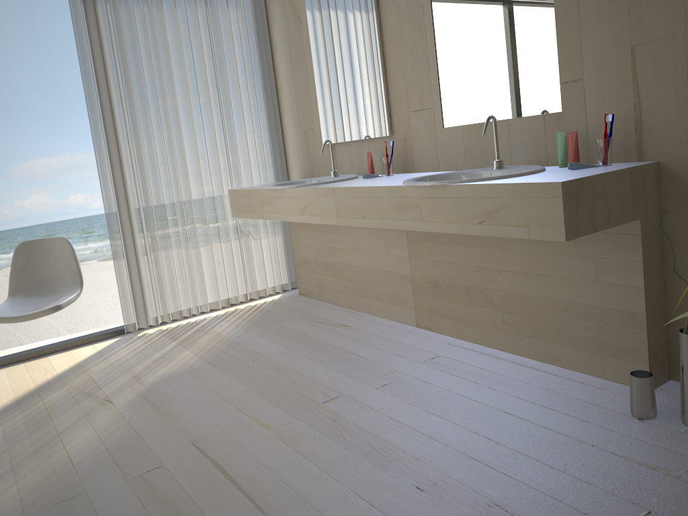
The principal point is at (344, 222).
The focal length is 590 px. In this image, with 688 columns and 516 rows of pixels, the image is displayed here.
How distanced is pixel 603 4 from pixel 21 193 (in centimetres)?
1268

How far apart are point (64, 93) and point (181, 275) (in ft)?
34.6

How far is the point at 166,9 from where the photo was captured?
3.56 metres

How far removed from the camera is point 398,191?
2.33 m

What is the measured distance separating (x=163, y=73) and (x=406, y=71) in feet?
5.02

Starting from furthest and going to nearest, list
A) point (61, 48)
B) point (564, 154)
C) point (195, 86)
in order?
point (61, 48)
point (195, 86)
point (564, 154)

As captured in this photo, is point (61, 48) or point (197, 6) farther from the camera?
point (61, 48)

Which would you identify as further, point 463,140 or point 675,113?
point 463,140

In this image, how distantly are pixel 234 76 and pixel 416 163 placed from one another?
57.3 inches

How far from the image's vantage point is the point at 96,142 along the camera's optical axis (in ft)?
11.0

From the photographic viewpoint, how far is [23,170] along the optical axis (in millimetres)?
12244

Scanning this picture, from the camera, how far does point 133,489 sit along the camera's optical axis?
1807mm

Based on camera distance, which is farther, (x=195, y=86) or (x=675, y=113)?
(x=195, y=86)

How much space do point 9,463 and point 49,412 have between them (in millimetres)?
419

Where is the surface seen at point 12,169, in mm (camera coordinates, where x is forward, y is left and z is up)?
(12151, 6774, 1076)

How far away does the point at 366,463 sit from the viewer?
5.89 ft

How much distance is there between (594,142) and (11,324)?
13.0 m

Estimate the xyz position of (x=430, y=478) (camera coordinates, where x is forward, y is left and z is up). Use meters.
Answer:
(1.67, -0.24, -0.72)

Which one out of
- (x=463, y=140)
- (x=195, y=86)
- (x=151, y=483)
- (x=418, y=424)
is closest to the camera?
(x=151, y=483)

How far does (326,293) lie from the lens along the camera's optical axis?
3.72m

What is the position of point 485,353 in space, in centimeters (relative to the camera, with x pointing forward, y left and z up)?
(256, -61, -57)

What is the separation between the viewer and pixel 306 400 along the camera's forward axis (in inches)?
90.7

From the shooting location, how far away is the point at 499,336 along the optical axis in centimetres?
256
